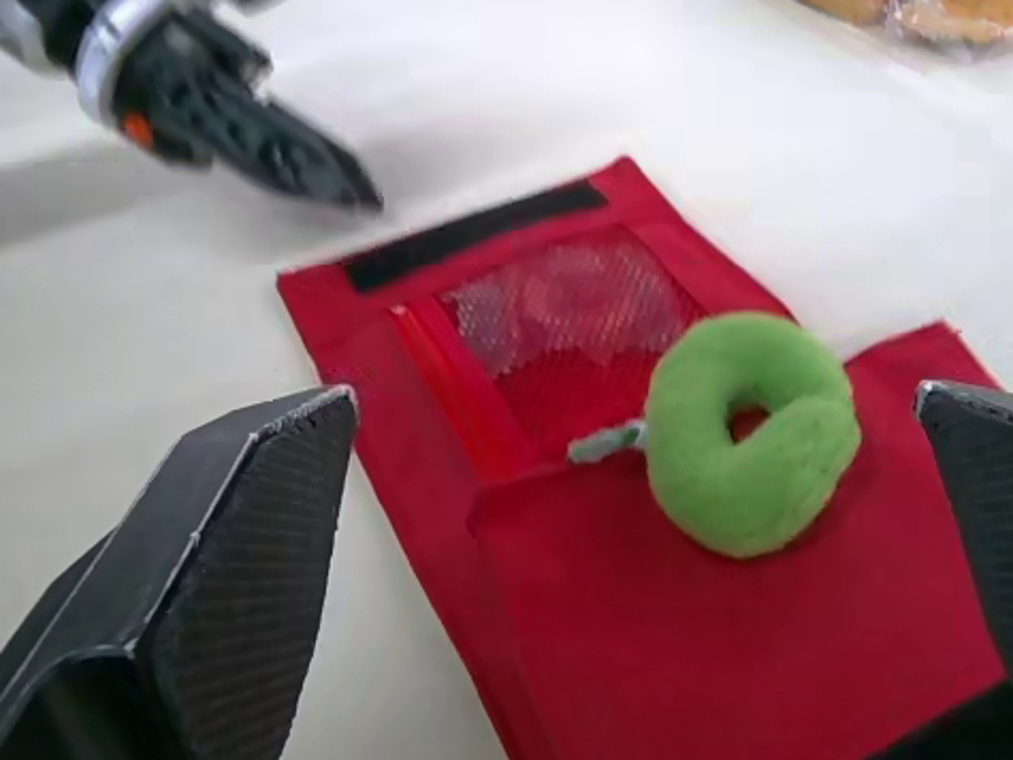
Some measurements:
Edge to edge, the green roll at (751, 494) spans 6.2cm.
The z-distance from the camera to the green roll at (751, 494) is 21.6cm.
